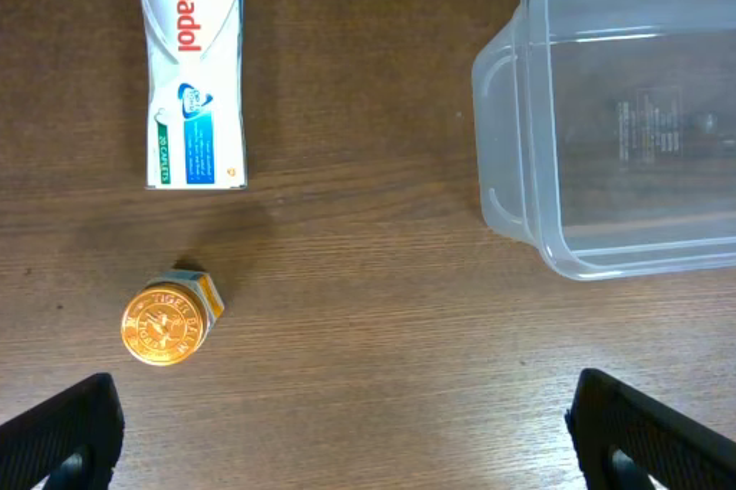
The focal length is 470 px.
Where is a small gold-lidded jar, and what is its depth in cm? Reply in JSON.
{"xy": [174, 309], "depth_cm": 22.0}
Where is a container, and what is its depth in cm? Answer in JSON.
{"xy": [641, 71], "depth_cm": 28.5}
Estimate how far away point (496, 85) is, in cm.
27.8
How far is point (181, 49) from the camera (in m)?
0.23
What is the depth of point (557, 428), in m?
0.30
